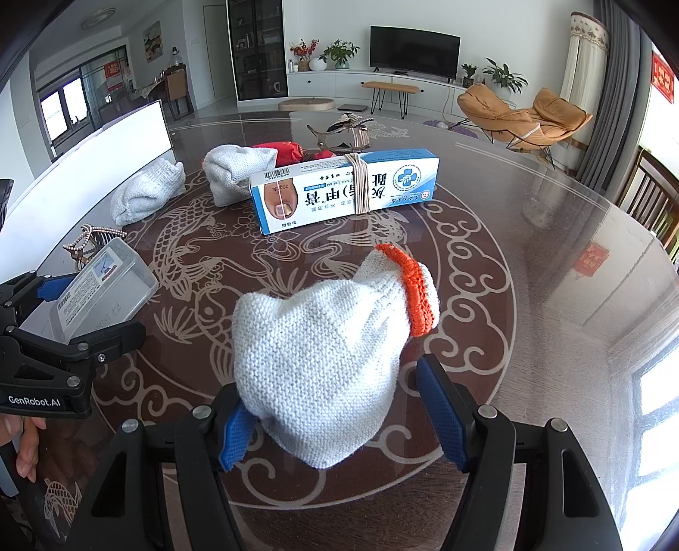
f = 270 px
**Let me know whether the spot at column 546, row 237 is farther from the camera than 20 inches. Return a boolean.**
false

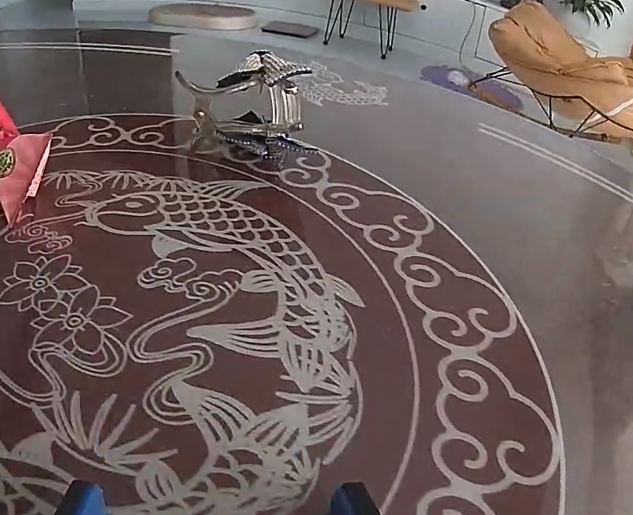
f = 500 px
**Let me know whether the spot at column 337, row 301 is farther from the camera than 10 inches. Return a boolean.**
false

